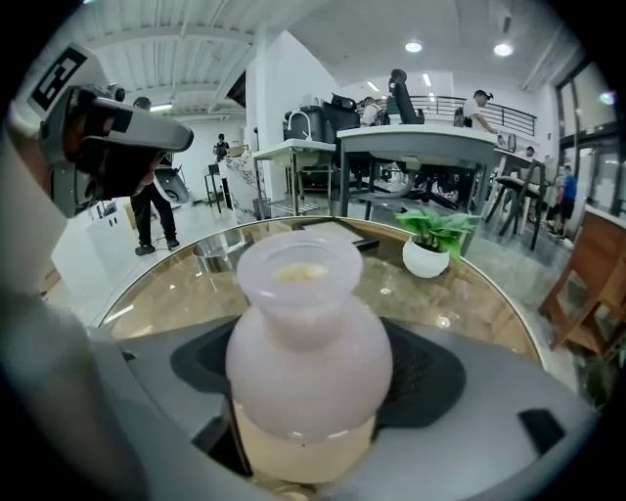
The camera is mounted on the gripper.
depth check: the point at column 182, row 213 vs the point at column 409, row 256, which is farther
The point at column 182, row 213.
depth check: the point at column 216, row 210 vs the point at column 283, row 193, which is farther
The point at column 216, row 210.
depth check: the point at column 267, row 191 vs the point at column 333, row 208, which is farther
The point at column 267, row 191.
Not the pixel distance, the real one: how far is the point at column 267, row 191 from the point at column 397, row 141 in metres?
About 1.58 metres.
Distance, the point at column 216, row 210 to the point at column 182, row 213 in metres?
About 1.23 metres.
